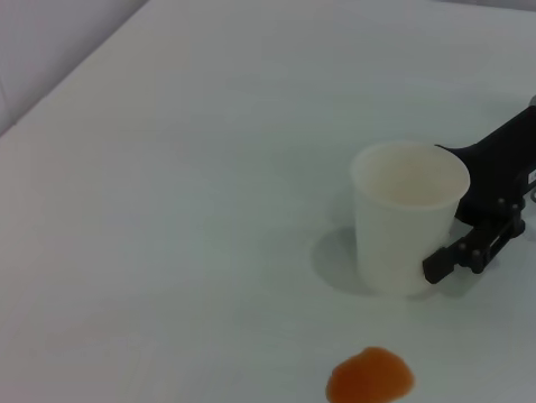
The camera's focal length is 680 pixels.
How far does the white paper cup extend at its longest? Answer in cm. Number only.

9.9

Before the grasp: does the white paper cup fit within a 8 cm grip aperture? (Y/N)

Y.

